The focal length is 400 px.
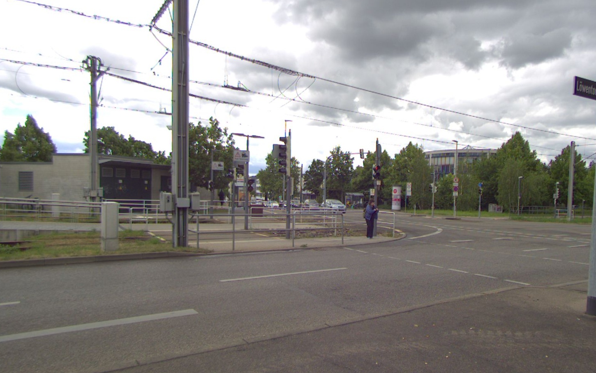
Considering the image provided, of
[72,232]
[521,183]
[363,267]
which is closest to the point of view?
[363,267]

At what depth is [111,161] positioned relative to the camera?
2832cm

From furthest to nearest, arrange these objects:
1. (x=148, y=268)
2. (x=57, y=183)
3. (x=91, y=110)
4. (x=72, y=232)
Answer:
(x=57, y=183)
(x=91, y=110)
(x=72, y=232)
(x=148, y=268)

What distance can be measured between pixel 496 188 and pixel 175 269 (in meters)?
55.8

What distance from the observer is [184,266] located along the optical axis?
28.1 ft

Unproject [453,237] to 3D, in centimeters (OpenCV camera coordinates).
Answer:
(625, 197, 1607)

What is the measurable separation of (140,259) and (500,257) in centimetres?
893

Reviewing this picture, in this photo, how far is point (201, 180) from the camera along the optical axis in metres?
33.5

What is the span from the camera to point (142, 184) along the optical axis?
104 ft

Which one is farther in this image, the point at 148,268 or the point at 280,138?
the point at 280,138

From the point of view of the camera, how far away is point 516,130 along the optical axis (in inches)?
2614

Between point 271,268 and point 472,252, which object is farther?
point 472,252

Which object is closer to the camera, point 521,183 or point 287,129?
point 287,129

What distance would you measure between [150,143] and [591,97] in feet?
207

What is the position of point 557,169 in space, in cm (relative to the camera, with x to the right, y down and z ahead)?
(4310, -277, 6628)

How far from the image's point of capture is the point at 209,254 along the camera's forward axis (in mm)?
10221

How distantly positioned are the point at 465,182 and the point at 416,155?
939 centimetres

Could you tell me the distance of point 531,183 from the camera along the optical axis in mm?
53281

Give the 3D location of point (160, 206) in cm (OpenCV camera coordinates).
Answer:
(-369, 52, 1096)

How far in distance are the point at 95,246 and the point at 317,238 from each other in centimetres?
692

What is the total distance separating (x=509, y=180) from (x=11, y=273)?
189 feet

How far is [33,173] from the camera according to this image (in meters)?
28.5

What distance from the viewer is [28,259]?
8.53 metres
